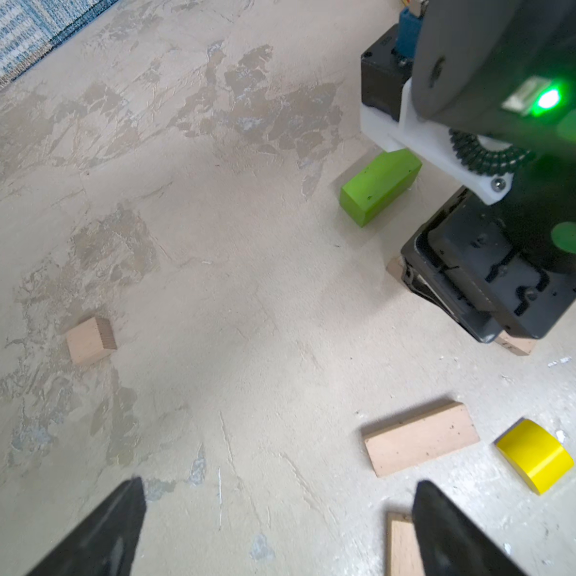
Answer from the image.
The TCP must translate sideways to align with the green block located at (x=389, y=174), by 9.2 centimetres right.
To line up with the small tan wooden cube located at (x=91, y=342), the gripper must shift left.
In the pointing direction, the distance still to close between the jaws and the green block located at (x=389, y=174) is 20.6 centimetres.
Depth-wise, along the approach, the small tan wooden cube located at (x=91, y=342) lies in front of the fingers by 16.4 centimetres.
